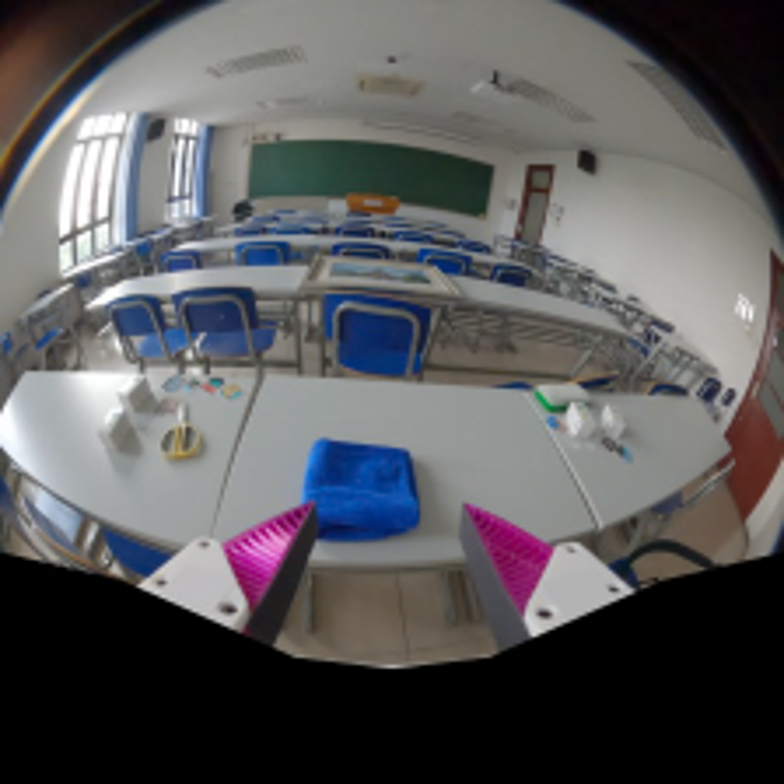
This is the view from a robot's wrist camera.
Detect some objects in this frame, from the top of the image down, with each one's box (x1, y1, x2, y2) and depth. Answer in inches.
1. green chalkboard: [248, 140, 494, 217]; 221.4 in
2. blue chair: [234, 242, 290, 266]; 69.9 in
3. blue chair: [332, 242, 392, 259]; 70.6 in
4. blue chair: [416, 248, 472, 276]; 78.4 in
5. blue chair: [161, 252, 203, 273]; 62.4 in
6. framed picture: [301, 256, 462, 301]; 50.2 in
7. blue chair: [490, 266, 532, 287]; 79.5 in
8. blue chair: [172, 287, 276, 374]; 42.8 in
9. blue chair: [105, 294, 189, 371]; 38.2 in
10. blue chair: [322, 294, 430, 382]; 43.2 in
11. blue chair: [570, 371, 620, 392]; 32.2 in
12. blue folded towel: [301, 438, 420, 539]; 15.4 in

